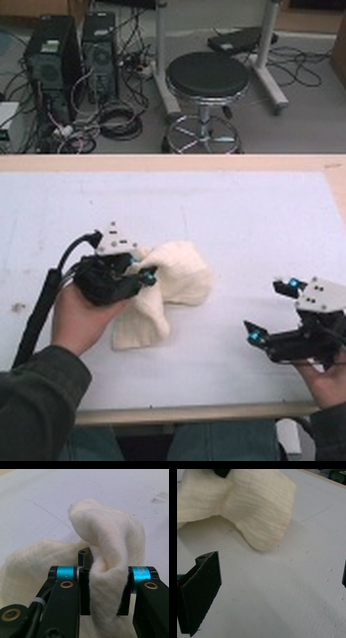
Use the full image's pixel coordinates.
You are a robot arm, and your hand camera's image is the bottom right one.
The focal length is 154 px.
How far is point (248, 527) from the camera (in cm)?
22.0
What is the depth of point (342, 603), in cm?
17.4
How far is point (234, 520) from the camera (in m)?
0.229
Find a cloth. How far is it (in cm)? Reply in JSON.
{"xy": [257, 500], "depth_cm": 19.7}
